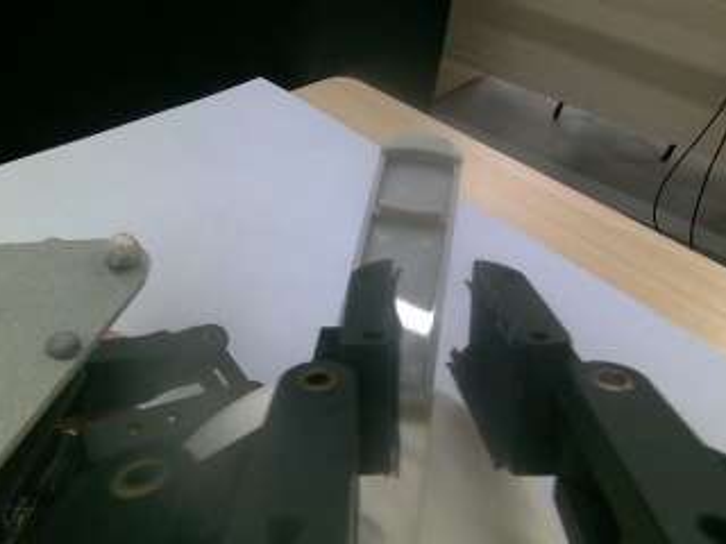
Can you tell me whether the surface at (690, 200) or the surface at (411, 255) is closer to the camera?
1. the surface at (690, 200) 2. the surface at (411, 255)
2

So how far is the surface at (112, 168) from the surface at (327, 207)?
1. 16 centimeters 2. 11 centimeters
1

What's the distance from my viewpoint to the surface at (556, 343)?
1. 7 centimeters 2. 3 centimeters 3. 2 centimeters 4. 16 centimeters
1

Does the surface at (622, 119) appear deeper in the image than the surface at (327, 207)?
1. No 2. Yes
2

Which is at a greater distance from the camera, the surface at (706, 440) or the surface at (112, 168)?
1. the surface at (706, 440) 2. the surface at (112, 168)
2

